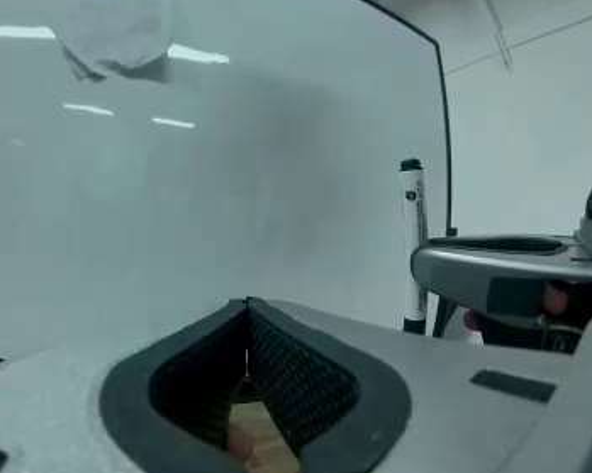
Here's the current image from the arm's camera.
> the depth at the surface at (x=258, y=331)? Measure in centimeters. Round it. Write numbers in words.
eleven centimetres
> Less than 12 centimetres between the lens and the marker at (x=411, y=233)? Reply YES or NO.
NO
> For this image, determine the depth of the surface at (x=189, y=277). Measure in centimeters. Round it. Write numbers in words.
thirty-eight centimetres
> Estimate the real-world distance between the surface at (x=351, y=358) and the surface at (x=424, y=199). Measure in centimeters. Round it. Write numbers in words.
thirteen centimetres
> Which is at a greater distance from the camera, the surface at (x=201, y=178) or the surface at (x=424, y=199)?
the surface at (x=201, y=178)
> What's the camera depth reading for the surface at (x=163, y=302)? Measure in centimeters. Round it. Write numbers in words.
thirty-seven centimetres
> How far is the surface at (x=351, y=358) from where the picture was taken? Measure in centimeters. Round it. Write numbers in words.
eight centimetres
